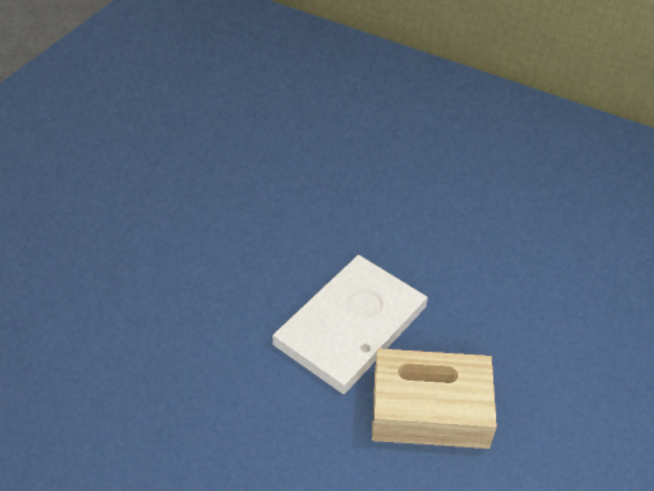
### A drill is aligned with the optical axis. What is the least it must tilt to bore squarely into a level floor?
Approximately 42 deg

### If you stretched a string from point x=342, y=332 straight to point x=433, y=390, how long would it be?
Approximately 12.0 centimetres

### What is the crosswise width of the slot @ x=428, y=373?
Approximately 1.9 centimetres

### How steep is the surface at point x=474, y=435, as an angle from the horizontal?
Approximately 90 deg

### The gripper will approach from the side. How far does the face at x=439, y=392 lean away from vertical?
Approximately 90 deg

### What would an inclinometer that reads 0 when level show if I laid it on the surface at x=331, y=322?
Approximately 0 deg

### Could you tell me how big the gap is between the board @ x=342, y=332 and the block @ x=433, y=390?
Approximately 0.7 centimetres

